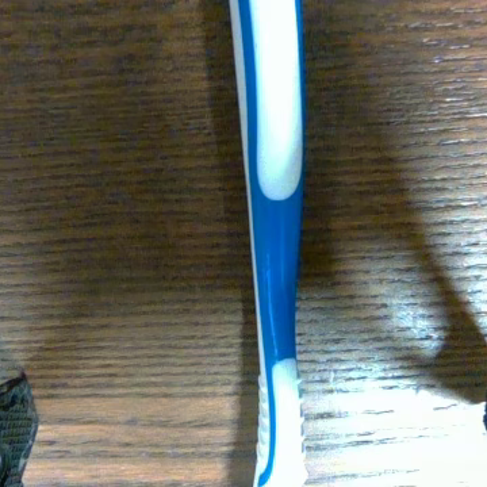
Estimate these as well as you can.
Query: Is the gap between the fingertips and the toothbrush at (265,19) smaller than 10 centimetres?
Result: Yes.
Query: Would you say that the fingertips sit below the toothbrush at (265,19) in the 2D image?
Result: Yes.
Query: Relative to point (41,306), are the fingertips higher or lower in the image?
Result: Lower.
